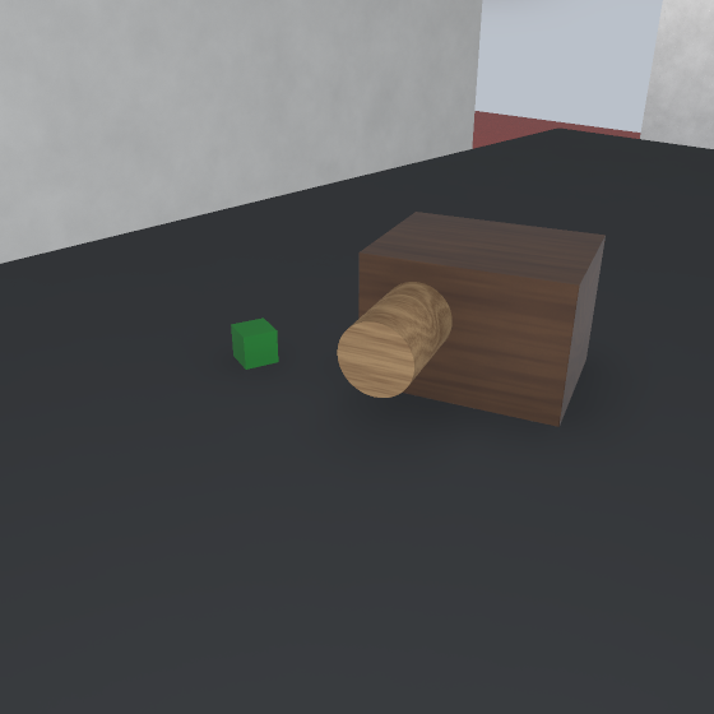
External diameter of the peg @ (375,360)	1.4 inches
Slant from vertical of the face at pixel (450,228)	90 degrees
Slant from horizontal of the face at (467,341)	90 degrees
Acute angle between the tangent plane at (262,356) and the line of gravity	0 degrees
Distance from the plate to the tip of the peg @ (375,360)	2.0 inches
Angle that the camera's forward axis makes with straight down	63 degrees
